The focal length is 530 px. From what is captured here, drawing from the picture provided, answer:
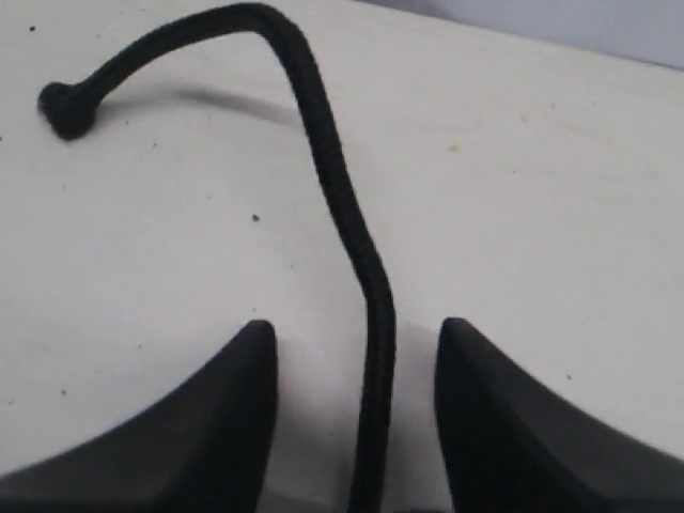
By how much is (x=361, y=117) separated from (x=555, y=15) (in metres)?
0.079

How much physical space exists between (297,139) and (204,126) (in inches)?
1.12

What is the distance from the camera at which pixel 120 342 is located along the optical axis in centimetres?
13.0

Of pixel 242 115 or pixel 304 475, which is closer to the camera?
pixel 304 475

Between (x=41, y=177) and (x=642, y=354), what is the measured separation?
0.555 ft

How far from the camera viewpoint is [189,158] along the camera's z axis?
0.508 feet

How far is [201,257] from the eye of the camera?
14.2cm

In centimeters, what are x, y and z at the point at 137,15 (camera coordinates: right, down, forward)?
(-6.8, -7.4, 17.8)

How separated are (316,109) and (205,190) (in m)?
0.047

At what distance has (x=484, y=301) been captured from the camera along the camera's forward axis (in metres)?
0.141

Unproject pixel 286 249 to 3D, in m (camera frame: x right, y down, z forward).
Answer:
(-0.015, 0.004, 0.144)

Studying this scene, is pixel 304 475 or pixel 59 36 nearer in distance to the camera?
pixel 304 475

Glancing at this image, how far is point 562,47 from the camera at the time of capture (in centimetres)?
18.5

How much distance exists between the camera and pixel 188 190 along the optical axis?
15.0 centimetres

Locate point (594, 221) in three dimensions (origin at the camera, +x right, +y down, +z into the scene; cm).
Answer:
(7.4, -0.4, 15.4)

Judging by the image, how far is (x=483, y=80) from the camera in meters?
0.175

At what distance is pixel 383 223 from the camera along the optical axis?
0.150m

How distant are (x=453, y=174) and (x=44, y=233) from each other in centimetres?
11.6

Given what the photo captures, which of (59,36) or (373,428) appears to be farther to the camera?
(59,36)

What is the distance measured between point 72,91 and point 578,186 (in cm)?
15.1

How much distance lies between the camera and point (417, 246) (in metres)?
0.147
